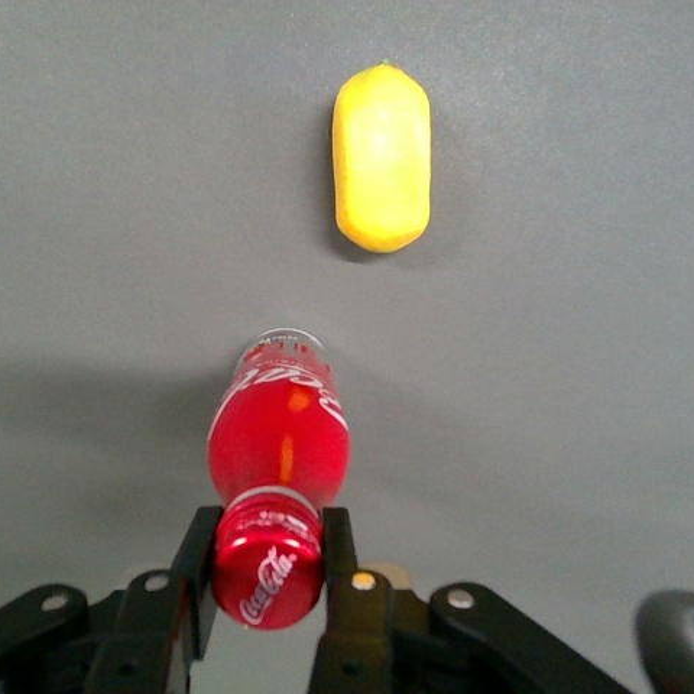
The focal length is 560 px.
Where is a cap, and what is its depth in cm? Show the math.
Location: (269, 531)
Opposite edges: (268, 487), (268, 629)
Apparent size = 629 − 487 = 142 px
True size ≈ 3.2 cm
Distance = focal length × true size / apparent size = 560 × 3.2 / 142 = 12.6 cm
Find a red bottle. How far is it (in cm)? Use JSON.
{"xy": [279, 433], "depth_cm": 17.3}
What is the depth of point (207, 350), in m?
0.30
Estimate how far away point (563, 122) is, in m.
0.28
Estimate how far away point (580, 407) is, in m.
0.32
